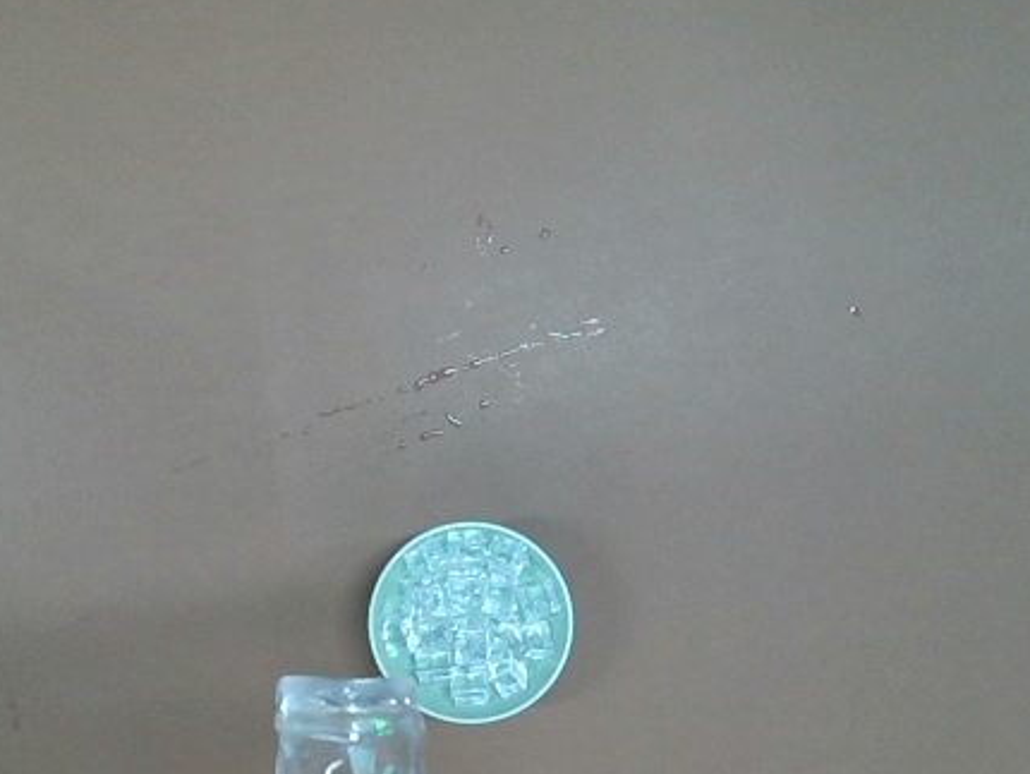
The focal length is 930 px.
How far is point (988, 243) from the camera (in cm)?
62.5
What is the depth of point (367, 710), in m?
0.168
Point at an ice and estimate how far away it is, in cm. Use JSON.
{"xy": [348, 732], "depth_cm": 16.6}
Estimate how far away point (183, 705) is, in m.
0.671
